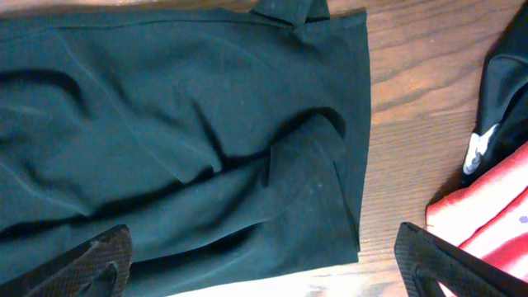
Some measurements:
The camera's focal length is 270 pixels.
Tell me the gap between the fingertips and the dark cloth at (186, 115). No need to be exact. Reply in plain English.
Around 15 cm to the dark cloth at (186, 115).
The coral-red garment at (477, 219) sideways from the fingers: how far? No need to be exact. Reply in plain English.
I'd say 20 cm to the right.
How far forward must the end effector still travel before its fingertips draw level with the coral-red garment at (477, 219)? No need to be exact. Reply in plain English.
About 12 cm.
